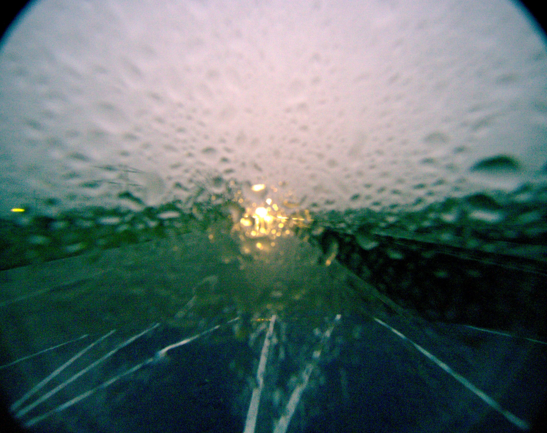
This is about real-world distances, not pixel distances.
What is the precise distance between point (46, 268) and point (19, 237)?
34.1 m

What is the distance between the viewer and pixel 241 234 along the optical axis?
18.3m

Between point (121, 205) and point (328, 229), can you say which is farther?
point (121, 205)

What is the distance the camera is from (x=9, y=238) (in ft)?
87.7

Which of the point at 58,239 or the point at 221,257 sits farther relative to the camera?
the point at 58,239

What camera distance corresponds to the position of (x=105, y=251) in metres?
11.2

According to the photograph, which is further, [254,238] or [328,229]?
[254,238]

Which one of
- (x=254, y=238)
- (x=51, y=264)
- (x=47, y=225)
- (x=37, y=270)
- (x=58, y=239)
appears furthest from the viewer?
(x=47, y=225)

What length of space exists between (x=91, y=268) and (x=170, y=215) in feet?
236

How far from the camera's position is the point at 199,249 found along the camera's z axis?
10.6 metres

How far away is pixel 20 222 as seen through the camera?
4158 cm

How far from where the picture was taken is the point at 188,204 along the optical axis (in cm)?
5119

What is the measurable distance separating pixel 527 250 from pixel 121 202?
7198 centimetres

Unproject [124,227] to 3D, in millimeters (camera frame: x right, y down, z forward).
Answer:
(-33742, 2072, 43250)

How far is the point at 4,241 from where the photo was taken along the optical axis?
77.8ft

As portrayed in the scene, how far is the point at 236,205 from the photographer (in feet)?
214

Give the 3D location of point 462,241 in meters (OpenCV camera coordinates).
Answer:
(3.34, 0.41, 3.42)

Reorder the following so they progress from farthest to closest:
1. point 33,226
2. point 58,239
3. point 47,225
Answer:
point 47,225 → point 33,226 → point 58,239

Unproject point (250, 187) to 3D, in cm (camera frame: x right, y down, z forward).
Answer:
(-774, -996, 6239)

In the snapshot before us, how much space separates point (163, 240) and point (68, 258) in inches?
266

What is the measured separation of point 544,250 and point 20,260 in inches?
706

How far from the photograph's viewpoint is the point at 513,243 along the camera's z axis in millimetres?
2725

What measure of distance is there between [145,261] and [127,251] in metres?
4.28
